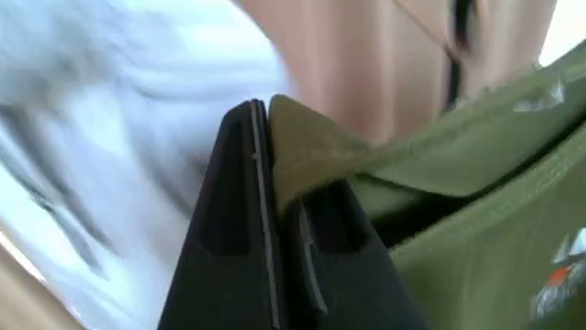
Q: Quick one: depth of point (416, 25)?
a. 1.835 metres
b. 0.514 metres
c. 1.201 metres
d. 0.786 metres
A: d. 0.786 metres
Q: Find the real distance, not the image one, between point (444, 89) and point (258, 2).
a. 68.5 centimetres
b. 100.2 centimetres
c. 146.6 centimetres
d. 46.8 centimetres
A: d. 46.8 centimetres
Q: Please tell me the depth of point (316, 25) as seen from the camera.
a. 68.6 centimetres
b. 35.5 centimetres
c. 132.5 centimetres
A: a. 68.6 centimetres
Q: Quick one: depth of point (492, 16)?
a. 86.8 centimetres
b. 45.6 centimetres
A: a. 86.8 centimetres
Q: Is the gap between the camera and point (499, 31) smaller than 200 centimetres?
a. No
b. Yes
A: b. Yes
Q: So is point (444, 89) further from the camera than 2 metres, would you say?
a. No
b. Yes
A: a. No
